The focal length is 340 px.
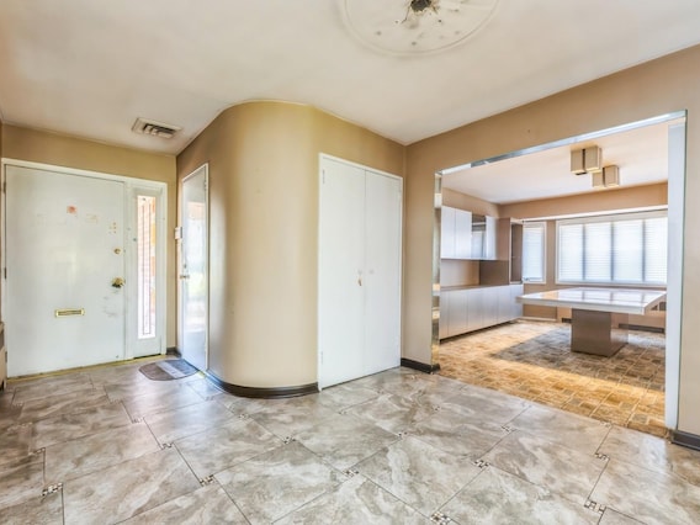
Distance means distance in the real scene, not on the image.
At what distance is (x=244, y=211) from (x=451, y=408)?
8.30 feet

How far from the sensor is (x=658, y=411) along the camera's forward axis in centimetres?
279

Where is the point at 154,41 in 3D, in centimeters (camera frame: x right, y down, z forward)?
(-128, -145, 230)

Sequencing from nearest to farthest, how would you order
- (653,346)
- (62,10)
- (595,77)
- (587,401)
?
(62,10) → (595,77) → (587,401) → (653,346)

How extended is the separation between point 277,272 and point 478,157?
226 centimetres

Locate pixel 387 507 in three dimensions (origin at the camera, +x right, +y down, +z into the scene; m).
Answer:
(0.19, 1.22, 1.71)

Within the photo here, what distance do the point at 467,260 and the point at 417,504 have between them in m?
5.99

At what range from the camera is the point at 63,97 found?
10.2 feet

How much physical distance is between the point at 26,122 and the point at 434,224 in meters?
4.41

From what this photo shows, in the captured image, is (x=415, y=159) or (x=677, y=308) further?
(x=415, y=159)

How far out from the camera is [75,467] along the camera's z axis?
2.10m

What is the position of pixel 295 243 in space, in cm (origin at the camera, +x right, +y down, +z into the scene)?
(-50, -18, 319)

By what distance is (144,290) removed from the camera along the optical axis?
14.7 ft

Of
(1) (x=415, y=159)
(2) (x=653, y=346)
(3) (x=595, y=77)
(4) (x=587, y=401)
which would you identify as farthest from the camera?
(2) (x=653, y=346)

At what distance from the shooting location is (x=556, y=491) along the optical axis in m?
1.80

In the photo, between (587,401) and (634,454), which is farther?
(587,401)

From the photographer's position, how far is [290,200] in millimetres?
3183

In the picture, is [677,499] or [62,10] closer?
[677,499]

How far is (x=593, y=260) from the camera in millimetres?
7130

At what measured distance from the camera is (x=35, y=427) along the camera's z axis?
2.61m

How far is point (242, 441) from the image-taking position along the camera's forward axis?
237 cm

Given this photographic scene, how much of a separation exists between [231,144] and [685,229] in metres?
3.67

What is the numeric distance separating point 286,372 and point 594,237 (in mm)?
7191
